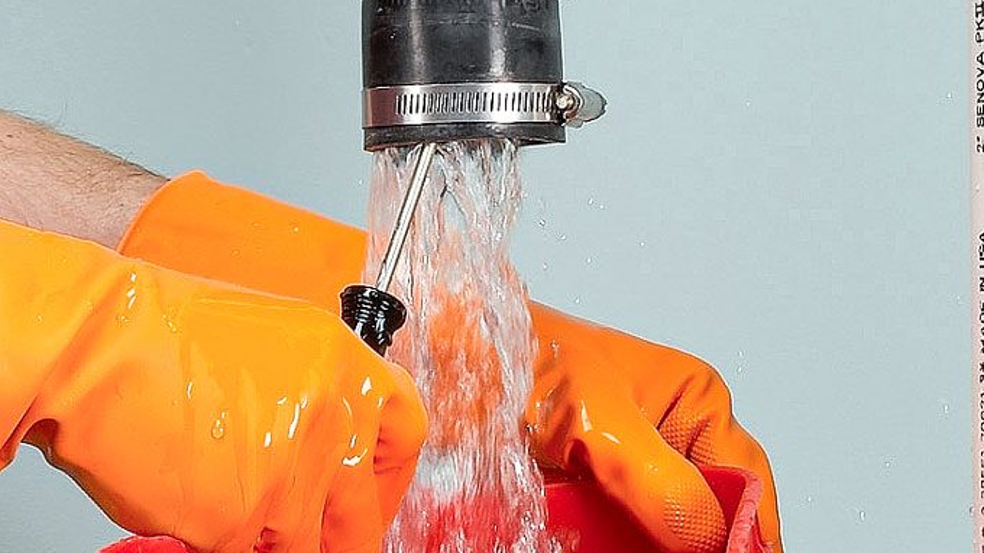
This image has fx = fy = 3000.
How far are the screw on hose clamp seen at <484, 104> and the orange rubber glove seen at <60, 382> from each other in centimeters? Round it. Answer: 19 cm.
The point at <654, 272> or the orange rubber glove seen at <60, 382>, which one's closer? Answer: The orange rubber glove seen at <60, 382>.
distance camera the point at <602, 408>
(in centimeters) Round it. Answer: 119 cm.
